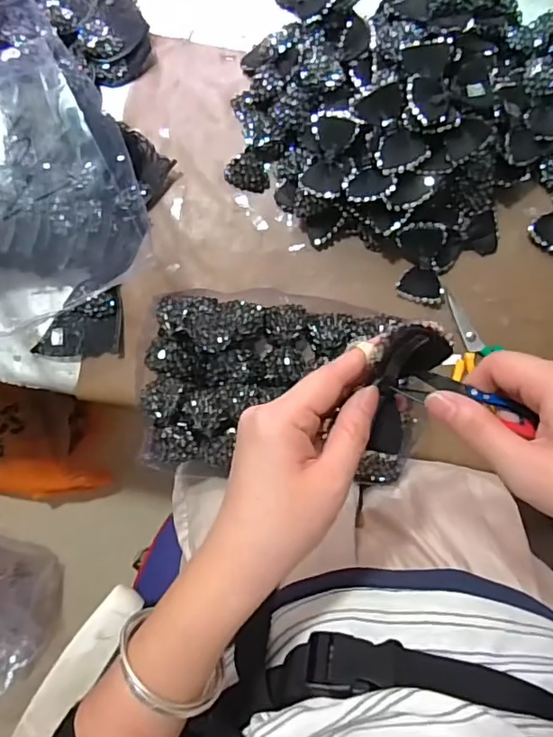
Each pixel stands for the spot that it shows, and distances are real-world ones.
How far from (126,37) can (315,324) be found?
16.60 inches

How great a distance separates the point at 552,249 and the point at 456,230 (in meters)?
0.121

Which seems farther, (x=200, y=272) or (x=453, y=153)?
(x=200, y=272)

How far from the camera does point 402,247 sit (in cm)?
62.5

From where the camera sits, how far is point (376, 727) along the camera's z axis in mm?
298

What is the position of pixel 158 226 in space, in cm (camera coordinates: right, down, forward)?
(-14.4, -17.4, 64.6)

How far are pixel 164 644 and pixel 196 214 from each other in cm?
49.9

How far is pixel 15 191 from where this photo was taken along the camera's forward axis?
0.580m

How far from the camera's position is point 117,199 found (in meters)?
0.625

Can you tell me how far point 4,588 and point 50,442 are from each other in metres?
0.404

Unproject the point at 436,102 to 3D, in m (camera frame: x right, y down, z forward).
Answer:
(0.163, -0.273, 0.532)

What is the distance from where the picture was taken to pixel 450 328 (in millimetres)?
640

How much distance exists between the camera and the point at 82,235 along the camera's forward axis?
0.612 meters

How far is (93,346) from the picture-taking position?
0.652 meters

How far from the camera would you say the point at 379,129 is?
0.561 metres

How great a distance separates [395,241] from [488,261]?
0.393 feet

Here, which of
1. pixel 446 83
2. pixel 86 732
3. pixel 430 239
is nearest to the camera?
pixel 86 732

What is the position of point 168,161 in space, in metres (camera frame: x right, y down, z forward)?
(-0.129, -0.250, 0.633)

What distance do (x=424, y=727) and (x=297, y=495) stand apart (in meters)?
0.140

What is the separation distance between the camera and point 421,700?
0.297m

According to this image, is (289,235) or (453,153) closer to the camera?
(453,153)

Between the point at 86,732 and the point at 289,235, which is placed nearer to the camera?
the point at 86,732

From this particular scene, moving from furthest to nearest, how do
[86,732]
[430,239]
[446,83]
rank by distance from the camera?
[430,239]
[446,83]
[86,732]
